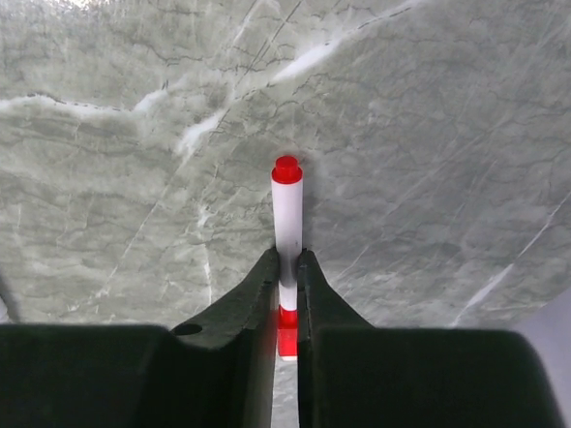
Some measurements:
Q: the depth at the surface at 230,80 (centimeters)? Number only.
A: 10.4
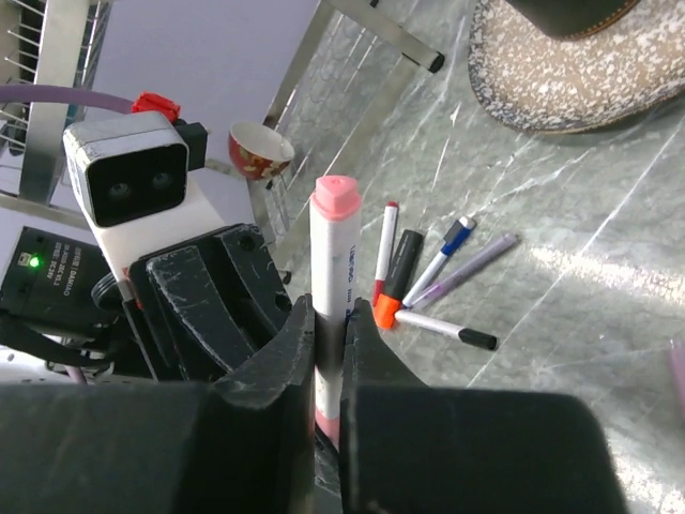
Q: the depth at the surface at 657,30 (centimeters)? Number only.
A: 28.0
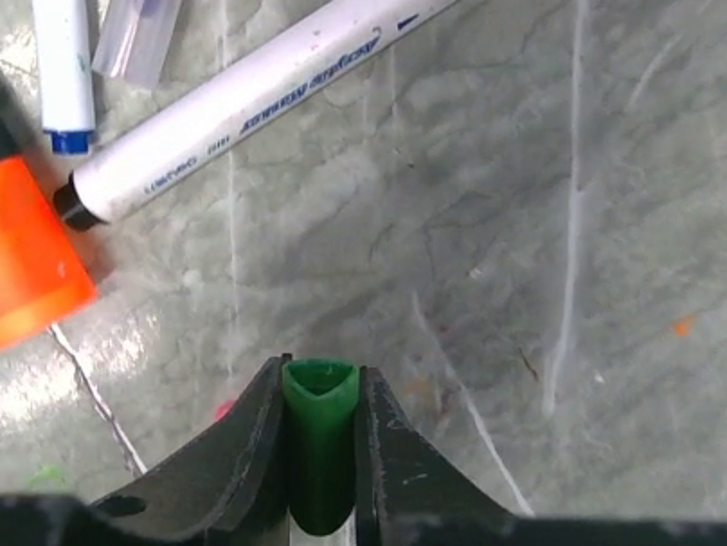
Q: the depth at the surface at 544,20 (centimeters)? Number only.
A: 15.2
